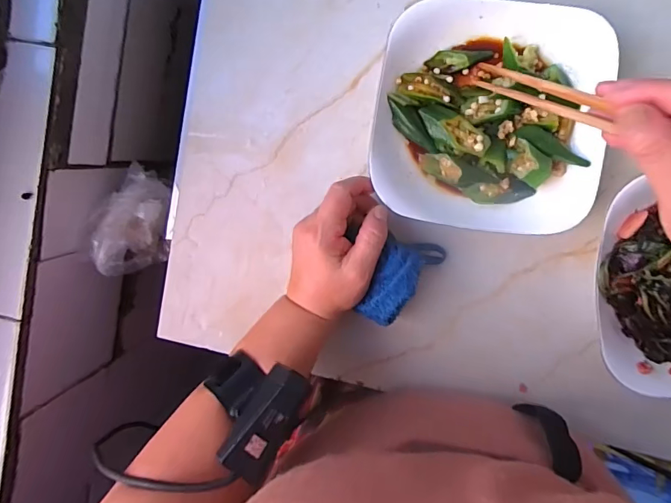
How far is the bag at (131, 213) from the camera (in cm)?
43.4
